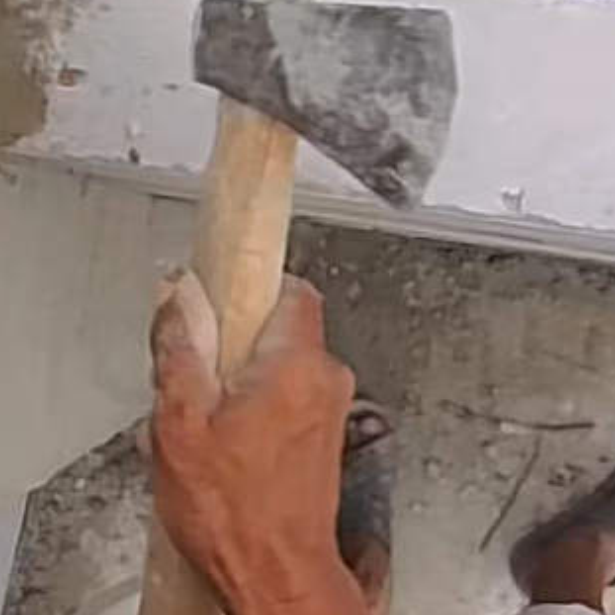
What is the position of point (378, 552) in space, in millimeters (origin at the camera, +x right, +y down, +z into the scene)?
(79, 273, 1294)

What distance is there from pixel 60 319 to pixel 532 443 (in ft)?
2.503

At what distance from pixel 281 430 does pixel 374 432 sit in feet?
3.042

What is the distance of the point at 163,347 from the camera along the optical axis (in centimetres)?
41.4

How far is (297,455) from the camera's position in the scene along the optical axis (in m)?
0.406

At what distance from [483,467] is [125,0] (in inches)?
37.45

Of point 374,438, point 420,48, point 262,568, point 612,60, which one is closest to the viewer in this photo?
point 420,48

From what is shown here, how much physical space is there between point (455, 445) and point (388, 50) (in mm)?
1045

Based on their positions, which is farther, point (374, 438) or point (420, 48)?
point (374, 438)

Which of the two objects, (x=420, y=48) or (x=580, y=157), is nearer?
(x=420, y=48)

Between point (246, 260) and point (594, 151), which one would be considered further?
point (594, 151)

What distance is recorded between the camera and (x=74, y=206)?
713mm

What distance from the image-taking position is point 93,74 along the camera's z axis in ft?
1.682

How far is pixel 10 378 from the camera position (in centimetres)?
65.9

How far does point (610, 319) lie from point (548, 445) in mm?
161

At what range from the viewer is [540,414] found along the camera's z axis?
4.439ft

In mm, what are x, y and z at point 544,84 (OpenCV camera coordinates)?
(99, -93, 496)

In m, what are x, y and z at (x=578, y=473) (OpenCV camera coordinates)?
(0.311, 0.191, 1.345)

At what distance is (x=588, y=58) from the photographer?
1.618 ft

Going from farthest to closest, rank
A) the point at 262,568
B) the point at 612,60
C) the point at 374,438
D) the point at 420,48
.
the point at 374,438
the point at 612,60
the point at 262,568
the point at 420,48

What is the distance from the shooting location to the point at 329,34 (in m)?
0.372

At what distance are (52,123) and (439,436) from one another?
3.015ft

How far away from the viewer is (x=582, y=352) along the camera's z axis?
1347mm
